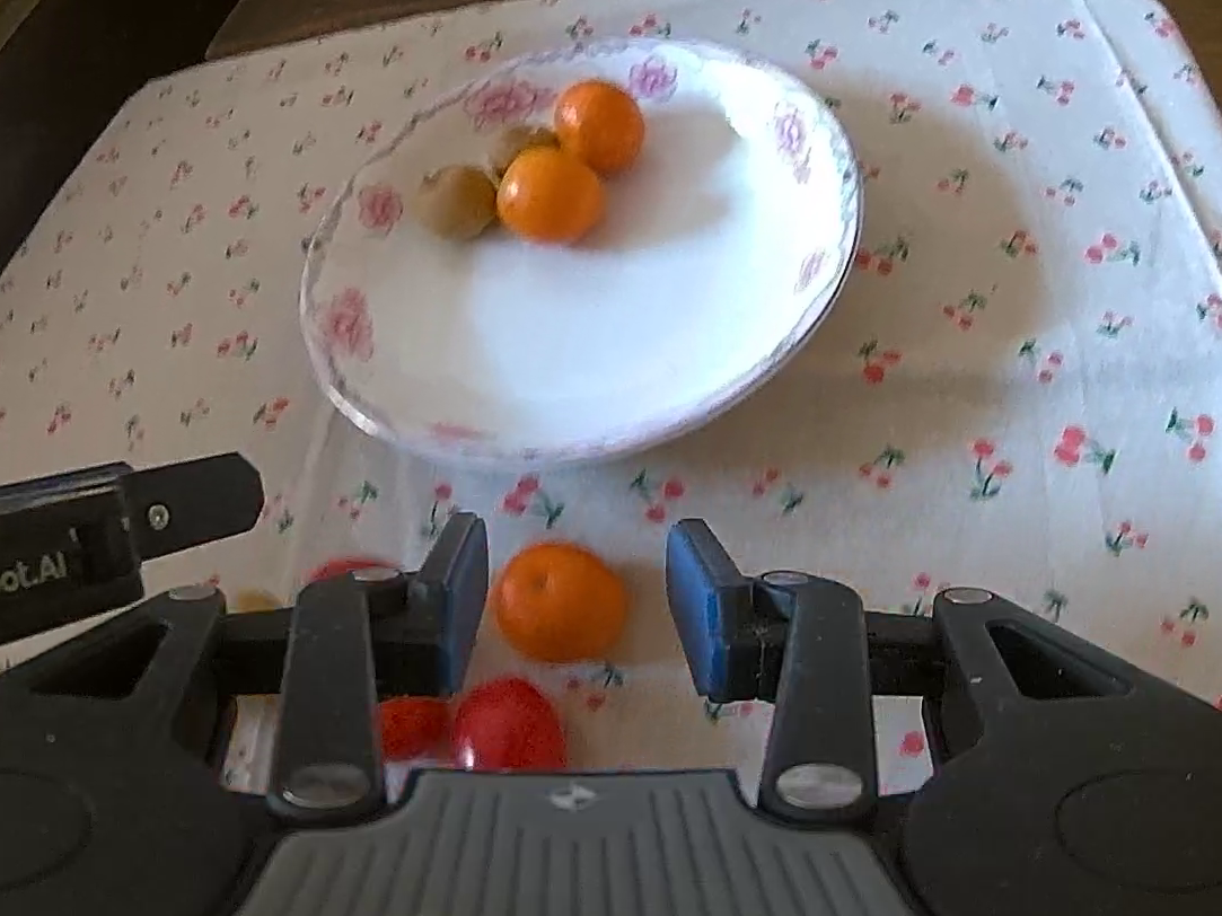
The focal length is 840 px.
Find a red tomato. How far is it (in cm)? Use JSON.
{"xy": [509, 725], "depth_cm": 18.8}
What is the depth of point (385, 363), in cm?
26.8
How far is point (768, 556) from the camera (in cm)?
21.8
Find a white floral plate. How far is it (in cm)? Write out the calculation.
Location: (497, 349)
Opposite edges: (305, 338), (856, 168)
Apparent span = √((856 − 305)² + (338 − 168)²) = 577 px
Real span ≈ 18.2 cm
Depth = focal length × real span ÷ apparent span = 840 × 18.2 ÷ 577 = 26.5 cm
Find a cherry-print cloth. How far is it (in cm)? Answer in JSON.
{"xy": [1061, 390], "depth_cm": 21.7}
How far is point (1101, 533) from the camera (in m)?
0.191
